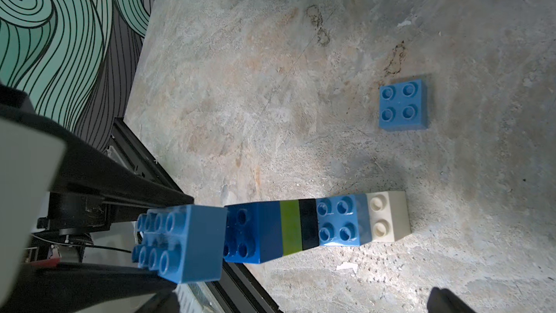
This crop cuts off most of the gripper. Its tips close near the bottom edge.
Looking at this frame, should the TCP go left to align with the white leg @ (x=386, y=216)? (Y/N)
N
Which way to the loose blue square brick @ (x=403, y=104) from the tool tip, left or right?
right
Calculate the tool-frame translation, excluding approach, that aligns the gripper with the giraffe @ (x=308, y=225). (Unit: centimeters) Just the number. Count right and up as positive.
0.6, -3.4
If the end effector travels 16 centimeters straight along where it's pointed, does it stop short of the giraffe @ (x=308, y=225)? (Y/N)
N
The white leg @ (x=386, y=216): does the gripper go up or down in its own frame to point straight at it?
down
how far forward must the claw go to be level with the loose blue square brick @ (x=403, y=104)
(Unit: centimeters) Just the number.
12.8
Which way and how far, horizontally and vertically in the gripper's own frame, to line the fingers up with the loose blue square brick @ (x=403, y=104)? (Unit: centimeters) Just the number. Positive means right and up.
7.6, 3.1
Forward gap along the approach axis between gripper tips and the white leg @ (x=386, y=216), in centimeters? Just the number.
8.0
